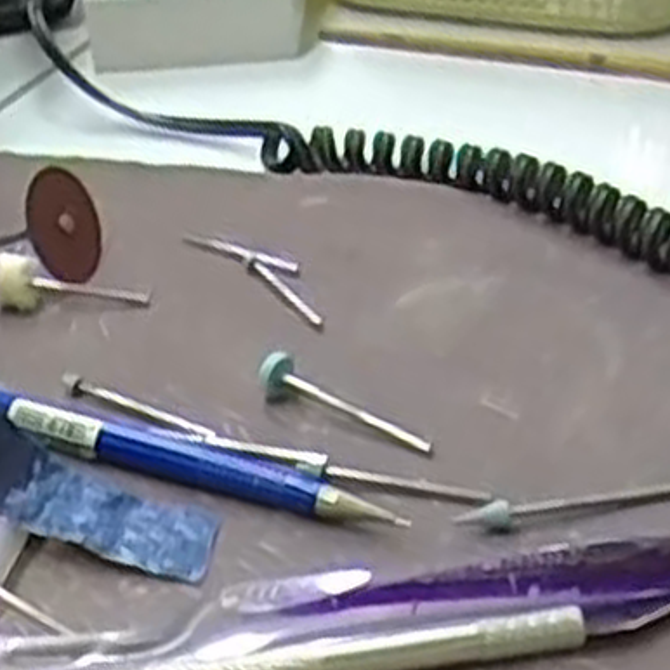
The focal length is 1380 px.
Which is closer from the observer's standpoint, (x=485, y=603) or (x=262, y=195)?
(x=485, y=603)

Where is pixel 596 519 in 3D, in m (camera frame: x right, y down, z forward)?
(0.053, 0.038, 0.283)

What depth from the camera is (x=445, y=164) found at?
41.1 centimetres

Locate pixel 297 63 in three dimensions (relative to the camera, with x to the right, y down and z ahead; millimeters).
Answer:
(-14, -100, 515)

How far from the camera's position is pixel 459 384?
0.330 metres

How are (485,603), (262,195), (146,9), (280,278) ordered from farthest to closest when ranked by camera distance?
(146,9) > (262,195) > (280,278) > (485,603)

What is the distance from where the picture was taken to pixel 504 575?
255 mm

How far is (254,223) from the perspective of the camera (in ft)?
1.316

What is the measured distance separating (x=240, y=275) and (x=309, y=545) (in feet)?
0.379

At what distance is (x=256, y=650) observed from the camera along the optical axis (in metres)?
0.245

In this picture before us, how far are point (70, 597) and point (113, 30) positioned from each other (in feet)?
0.961

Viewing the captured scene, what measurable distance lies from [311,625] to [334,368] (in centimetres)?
9.8

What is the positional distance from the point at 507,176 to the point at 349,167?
5.0cm

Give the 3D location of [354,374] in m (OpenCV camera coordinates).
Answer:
(0.005, 0.009, 0.332)

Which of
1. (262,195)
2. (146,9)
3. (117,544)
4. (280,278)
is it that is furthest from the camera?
(146,9)

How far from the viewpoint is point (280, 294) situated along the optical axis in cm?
36.8

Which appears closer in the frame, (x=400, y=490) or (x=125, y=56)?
(x=400, y=490)

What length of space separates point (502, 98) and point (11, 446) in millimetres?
279

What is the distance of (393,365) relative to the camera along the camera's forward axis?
33.5cm

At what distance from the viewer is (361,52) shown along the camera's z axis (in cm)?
51.8

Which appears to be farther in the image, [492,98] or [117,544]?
[492,98]

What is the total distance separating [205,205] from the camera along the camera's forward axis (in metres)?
0.415

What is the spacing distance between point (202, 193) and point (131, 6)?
11.7cm
